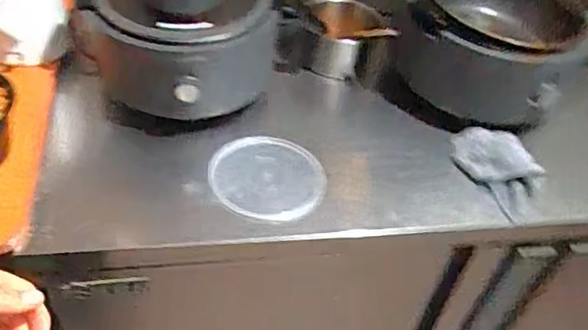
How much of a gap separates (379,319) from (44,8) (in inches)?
34.04

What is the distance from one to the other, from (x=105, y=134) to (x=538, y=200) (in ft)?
2.42

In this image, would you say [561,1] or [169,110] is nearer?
[169,110]

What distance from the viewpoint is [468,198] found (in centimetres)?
87.6

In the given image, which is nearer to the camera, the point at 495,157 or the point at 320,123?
the point at 495,157

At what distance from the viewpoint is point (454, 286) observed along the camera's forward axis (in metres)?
0.98

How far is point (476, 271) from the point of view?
0.94 m

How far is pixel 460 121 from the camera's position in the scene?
1.00 meters

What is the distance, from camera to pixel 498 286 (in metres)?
0.99

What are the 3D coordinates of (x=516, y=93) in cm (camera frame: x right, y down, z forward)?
(36.7, -11.8, 93.0)

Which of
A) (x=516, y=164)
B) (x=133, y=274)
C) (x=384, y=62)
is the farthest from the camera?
(x=384, y=62)

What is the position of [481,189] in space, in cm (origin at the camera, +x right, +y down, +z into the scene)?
(29.6, 4.0, 88.5)

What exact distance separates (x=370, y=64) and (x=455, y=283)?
42.3 cm

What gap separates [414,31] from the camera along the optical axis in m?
0.96

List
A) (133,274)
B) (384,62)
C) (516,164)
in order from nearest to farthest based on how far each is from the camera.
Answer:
1. (133,274)
2. (516,164)
3. (384,62)

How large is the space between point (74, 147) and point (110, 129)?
0.09 meters

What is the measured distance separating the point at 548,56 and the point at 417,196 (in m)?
0.30

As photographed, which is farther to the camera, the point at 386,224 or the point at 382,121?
the point at 382,121

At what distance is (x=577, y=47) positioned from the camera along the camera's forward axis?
0.88m

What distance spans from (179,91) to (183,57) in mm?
69

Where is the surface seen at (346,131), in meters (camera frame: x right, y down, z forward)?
(0.101, -0.066, 1.080)

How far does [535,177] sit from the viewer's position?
873mm

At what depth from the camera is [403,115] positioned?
3.422 feet
